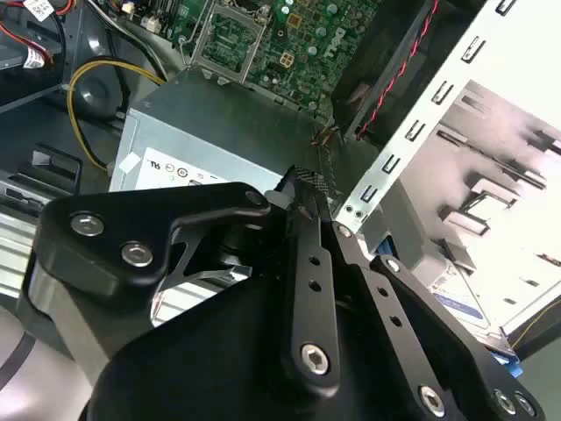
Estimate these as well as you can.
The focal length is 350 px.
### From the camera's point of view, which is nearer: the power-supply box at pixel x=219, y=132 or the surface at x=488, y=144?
The power-supply box at pixel x=219, y=132

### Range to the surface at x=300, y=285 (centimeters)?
About 8.4 centimeters

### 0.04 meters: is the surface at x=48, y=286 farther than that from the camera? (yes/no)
Yes

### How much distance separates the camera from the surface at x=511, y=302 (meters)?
About 0.488 meters

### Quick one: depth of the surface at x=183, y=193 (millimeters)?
About 103 millimeters

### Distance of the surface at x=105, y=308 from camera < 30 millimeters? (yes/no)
No

